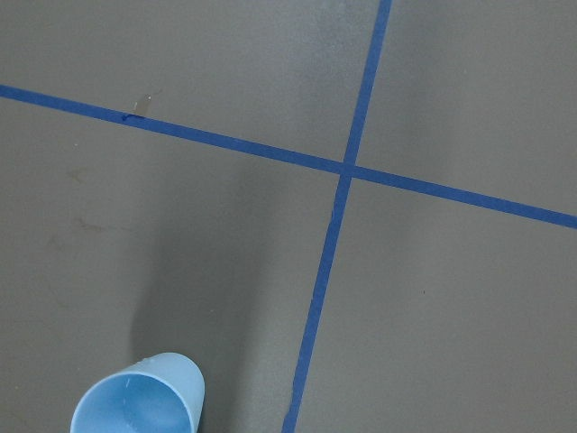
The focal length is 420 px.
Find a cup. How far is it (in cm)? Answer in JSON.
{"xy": [155, 396], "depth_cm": 33.8}
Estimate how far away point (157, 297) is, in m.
0.35
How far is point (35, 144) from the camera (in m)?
0.35
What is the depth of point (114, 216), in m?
0.35
